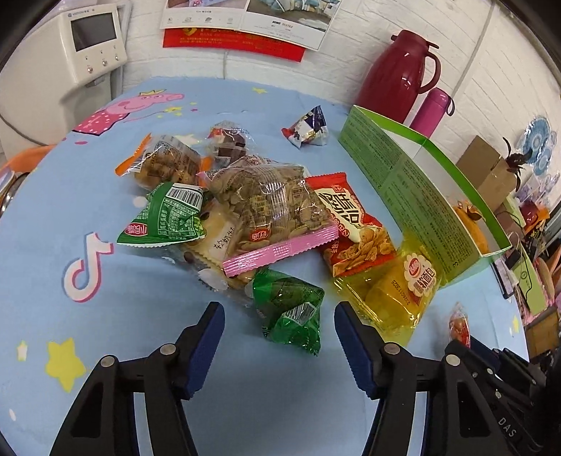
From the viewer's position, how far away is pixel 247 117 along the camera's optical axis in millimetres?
321

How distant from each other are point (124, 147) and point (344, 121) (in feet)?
1.397

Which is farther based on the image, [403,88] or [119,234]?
[403,88]

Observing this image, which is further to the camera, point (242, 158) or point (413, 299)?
point (242, 158)

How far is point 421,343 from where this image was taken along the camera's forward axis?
14.4 cm

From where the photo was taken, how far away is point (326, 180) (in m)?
0.201

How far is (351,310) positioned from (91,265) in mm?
176

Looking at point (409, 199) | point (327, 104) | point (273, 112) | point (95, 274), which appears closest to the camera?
point (95, 274)

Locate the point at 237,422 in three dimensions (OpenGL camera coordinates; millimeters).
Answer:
(-24, -106, -86)

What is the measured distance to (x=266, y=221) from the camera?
11.9 cm

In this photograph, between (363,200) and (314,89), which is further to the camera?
(314,89)

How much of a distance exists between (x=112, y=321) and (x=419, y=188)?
0.294 m

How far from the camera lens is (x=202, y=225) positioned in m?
0.134

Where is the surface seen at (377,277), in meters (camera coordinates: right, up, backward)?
(0.071, -0.035, -0.148)

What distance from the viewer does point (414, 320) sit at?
0.116 m

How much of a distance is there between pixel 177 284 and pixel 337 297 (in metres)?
0.115

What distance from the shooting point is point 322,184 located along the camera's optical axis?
7.61 inches

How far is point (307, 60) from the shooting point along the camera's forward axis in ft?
1.472

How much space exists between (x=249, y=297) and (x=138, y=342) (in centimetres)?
7.8

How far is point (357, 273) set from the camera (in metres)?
0.149

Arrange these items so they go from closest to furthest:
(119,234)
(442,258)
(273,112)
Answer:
(119,234)
(442,258)
(273,112)

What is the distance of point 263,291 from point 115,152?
0.247 m

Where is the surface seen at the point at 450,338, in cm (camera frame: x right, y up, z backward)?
(14.7, -9.0, -13.0)
